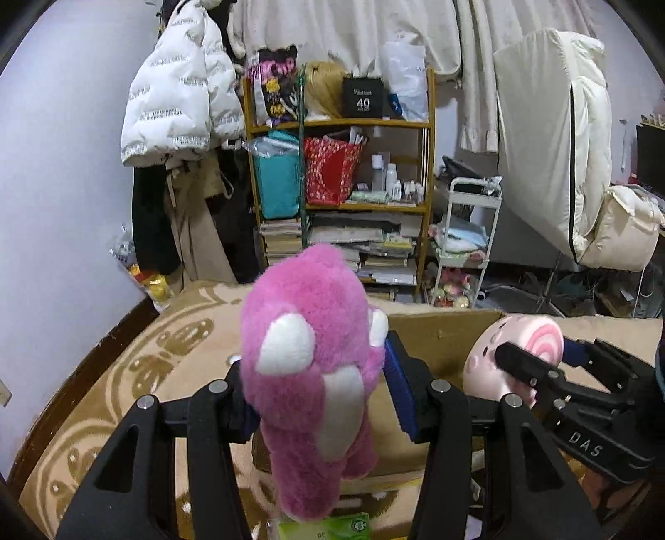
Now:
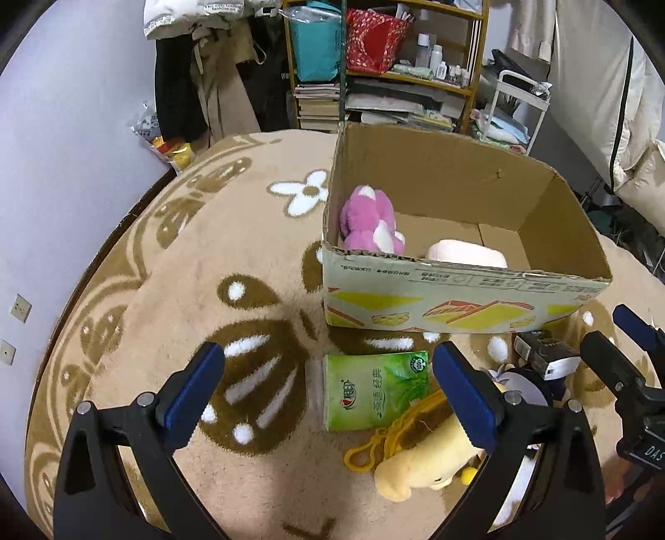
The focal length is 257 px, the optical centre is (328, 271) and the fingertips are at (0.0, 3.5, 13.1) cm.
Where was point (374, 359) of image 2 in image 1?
[319, 524]
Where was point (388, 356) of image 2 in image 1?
[333, 521]
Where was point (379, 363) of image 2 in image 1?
[323, 528]
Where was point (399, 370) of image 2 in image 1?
[341, 532]
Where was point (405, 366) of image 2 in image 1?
[347, 528]
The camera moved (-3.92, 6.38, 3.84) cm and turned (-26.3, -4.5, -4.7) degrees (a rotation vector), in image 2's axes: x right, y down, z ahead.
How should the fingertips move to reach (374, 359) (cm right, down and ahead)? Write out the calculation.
Same point in image 1: (319, 524)
Lens distortion: too large to triangulate
Depth by eye ~ 16.5 cm
Right of the camera ~ 3.1 cm
Down from the camera ~ 6.0 cm
Offset = (right, down, depth) - fingertips = (3.1, 6.0, 16.5) - (0.0, 3.5, 13.1) = (3.1, 2.5, 3.4) cm
Is that point where the fingertips would close? no
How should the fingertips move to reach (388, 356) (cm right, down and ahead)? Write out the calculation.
Same point in image 1: (333, 521)
Lens distortion: too large to triangulate
Depth by eye ~ 16.7 cm
Right of the camera ~ 4.1 cm
Down from the camera ~ 5.9 cm
Offset = (right, down, depth) - fingertips = (4.1, 5.9, 16.7) - (0.0, 3.5, 13.1) = (4.1, 2.4, 3.6) cm
Is that point where the fingertips would close? no
